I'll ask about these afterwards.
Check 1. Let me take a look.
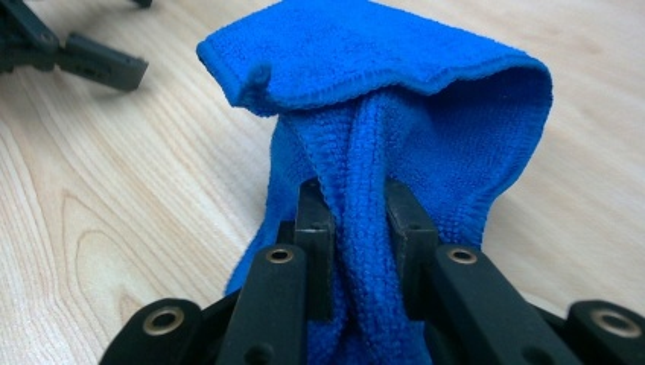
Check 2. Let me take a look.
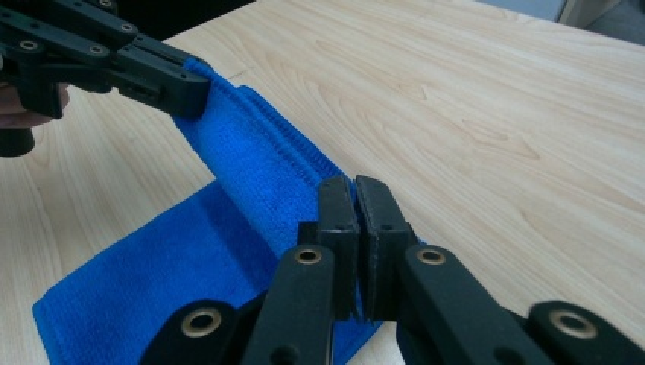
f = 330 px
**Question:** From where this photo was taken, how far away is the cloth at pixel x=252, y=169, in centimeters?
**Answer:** approximately 13.5cm

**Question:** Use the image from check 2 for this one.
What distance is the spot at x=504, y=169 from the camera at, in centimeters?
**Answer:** approximately 22.7cm

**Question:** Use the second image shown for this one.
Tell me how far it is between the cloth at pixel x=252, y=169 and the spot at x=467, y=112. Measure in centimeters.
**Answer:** approximately 20.7cm

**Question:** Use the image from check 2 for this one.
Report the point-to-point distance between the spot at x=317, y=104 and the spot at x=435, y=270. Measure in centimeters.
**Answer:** approximately 25.1cm

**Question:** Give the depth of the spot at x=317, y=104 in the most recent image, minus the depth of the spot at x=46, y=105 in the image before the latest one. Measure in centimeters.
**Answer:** 8.8cm

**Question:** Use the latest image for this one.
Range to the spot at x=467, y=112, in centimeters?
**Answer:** approximately 27.0cm

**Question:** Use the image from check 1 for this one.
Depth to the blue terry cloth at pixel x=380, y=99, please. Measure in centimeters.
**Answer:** approximately 8.9cm

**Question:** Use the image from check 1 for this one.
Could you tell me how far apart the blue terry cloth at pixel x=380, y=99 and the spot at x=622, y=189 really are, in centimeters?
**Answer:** approximately 14.0cm

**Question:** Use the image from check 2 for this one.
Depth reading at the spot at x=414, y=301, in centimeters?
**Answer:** approximately 6.2cm

